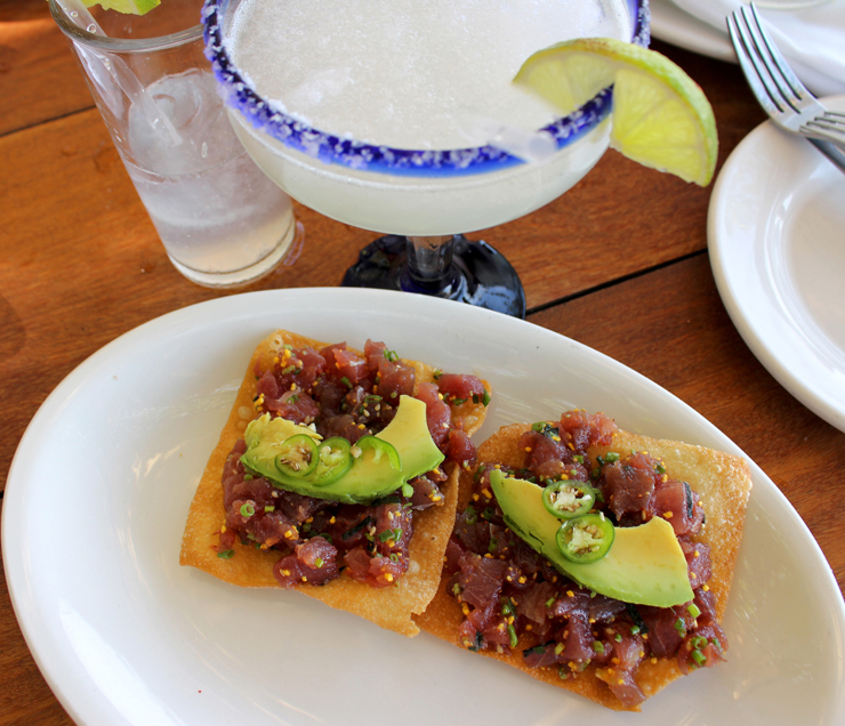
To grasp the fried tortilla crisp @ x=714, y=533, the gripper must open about 0.09 meters.
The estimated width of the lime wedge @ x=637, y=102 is 0.03 meters.
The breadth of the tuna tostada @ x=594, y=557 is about 0.09 meters.
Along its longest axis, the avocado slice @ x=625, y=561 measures 0.07 meters.
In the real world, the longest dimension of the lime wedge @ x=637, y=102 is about 0.05 meters.
